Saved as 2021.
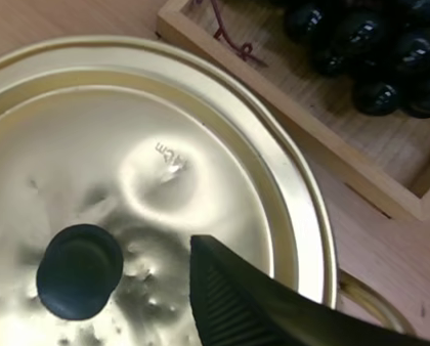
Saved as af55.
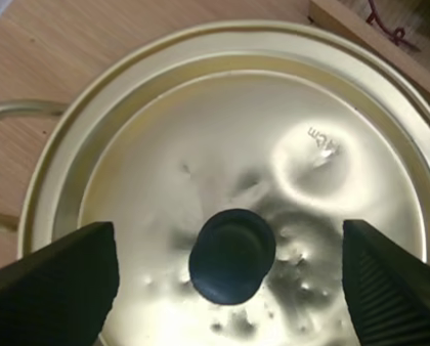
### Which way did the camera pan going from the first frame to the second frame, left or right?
left

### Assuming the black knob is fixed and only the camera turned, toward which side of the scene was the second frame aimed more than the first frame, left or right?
left

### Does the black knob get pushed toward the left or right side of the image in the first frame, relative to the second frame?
left

